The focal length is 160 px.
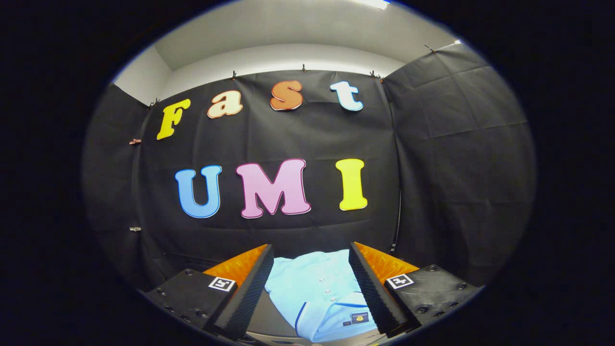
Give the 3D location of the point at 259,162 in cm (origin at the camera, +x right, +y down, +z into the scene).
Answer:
(-26.2, -10.1, 76.4)

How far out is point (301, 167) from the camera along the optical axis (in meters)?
0.787

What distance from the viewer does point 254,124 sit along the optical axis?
779 mm

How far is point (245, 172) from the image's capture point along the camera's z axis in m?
0.744

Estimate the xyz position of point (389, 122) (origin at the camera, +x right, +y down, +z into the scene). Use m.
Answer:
(0.506, -0.424, 0.863)

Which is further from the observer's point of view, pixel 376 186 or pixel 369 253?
pixel 376 186

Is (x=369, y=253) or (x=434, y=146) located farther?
(x=434, y=146)

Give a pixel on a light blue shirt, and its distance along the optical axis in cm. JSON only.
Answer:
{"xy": [319, 293], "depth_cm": 23.8}

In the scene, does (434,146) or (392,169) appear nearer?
(434,146)

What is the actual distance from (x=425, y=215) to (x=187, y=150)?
55.72 inches

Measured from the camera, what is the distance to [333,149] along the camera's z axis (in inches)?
32.18

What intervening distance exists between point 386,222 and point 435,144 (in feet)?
1.909

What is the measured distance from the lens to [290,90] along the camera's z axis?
836 mm

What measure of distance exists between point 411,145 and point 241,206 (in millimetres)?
1006

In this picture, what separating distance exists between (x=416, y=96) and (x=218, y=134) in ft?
3.963

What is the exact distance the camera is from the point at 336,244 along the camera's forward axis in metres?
0.761

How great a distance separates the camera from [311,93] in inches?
33.28

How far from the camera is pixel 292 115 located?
824 millimetres
